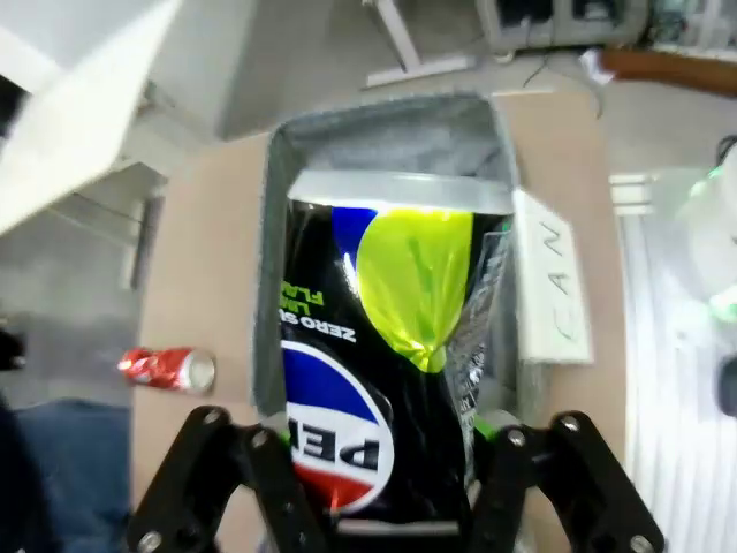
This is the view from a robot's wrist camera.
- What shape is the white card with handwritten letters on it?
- Rectangular
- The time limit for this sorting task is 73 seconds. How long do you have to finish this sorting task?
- I have 73 seconds to finish it.
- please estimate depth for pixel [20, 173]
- roughly 1.028 m
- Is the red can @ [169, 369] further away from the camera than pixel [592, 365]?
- yes
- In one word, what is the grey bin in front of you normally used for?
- Storage
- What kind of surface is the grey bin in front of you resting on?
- A flat brown surface
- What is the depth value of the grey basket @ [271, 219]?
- roughly 0.373 m
